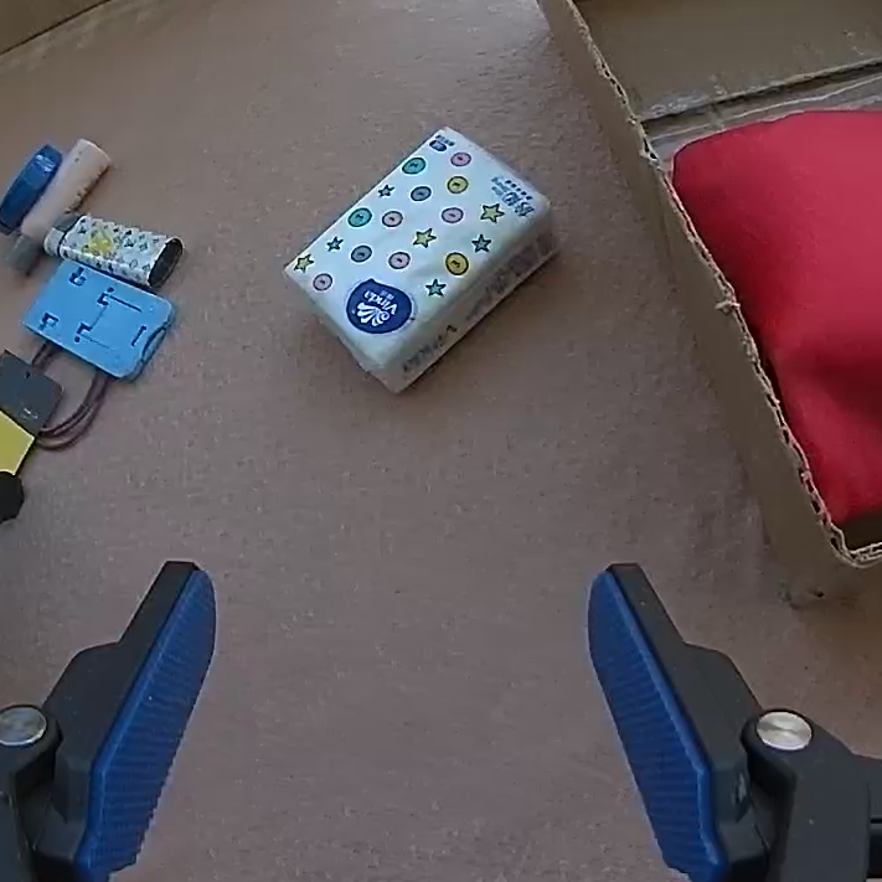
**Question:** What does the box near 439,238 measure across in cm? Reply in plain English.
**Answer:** About 7.6 centimetres.

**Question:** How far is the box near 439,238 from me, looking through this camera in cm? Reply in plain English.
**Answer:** 23.1 centimetres.

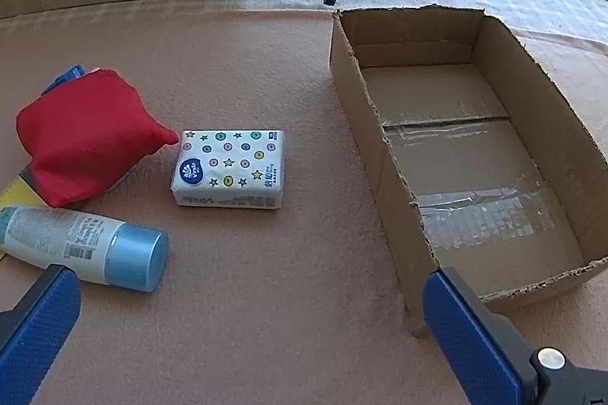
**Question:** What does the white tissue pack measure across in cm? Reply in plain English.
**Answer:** About 7.5 centimetres.

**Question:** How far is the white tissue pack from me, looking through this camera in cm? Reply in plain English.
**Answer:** 27.7 centimetres.

